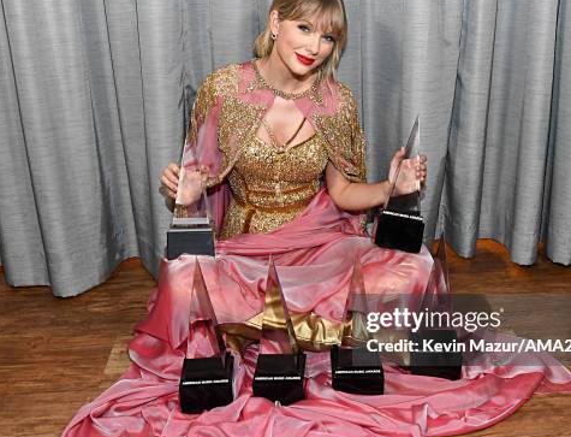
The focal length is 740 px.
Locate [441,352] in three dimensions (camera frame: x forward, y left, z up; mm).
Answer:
(1878, -397, -339)

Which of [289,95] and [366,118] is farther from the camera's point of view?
[366,118]

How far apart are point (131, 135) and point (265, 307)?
34.1 inches

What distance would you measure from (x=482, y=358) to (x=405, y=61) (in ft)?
3.01

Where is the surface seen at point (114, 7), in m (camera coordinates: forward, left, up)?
(2.22, 0.51, 0.63)

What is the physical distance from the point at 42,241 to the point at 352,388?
118 centimetres

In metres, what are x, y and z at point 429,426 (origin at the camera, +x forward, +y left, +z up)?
(1.75, -0.34, -0.49)

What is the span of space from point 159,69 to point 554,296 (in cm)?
142

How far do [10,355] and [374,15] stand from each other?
1.48 m

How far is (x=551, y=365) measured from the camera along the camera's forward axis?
198cm

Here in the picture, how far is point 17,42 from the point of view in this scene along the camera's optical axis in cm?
217

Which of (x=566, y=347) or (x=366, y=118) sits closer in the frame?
(x=566, y=347)

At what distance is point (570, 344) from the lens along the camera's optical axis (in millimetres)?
2109

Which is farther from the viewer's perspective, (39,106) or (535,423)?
(39,106)

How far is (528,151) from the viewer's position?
2407 millimetres

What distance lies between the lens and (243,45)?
228 centimetres

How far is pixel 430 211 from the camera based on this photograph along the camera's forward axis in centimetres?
246

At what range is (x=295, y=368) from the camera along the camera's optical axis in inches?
69.4

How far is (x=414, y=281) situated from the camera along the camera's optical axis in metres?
1.92

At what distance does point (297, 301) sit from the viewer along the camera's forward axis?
1918 mm

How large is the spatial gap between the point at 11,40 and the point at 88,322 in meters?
0.86
